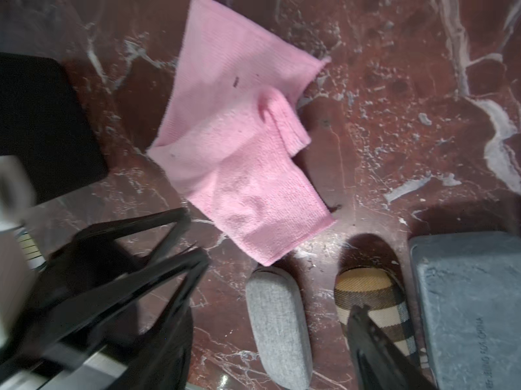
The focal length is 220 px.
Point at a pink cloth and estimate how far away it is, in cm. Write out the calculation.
Pixel: (232, 136)
Edges: (227, 234), (283, 41)
Span in the image = sqrt((283 - 227)^2 + (234 - 41)^2) = 201 px
Actual span ≈ 17.5 cm
Depth = focal length * actual span / span in the image = 220 * 17.5 / 201 = 19.2 cm
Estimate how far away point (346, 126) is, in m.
0.173
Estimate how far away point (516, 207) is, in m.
0.151
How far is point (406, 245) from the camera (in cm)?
18.8
